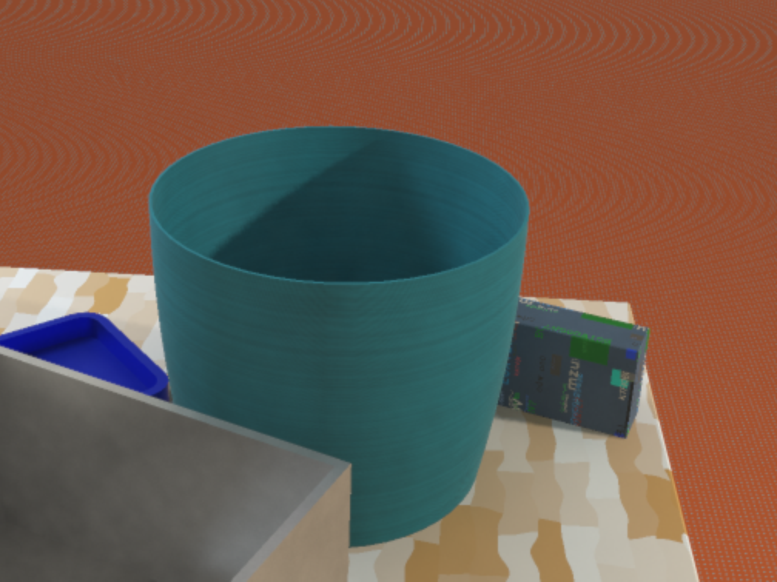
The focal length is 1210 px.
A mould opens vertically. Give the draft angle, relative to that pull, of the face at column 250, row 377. 4°
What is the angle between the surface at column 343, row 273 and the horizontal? 84°
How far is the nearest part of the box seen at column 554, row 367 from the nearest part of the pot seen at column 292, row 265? 1.1 cm
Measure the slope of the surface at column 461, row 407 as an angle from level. 85°
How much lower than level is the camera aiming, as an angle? 29°
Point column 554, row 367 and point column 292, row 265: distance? 19.7 cm
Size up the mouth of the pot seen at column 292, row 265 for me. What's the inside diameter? 22.2 cm
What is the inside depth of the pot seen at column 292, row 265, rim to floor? 18.6 cm
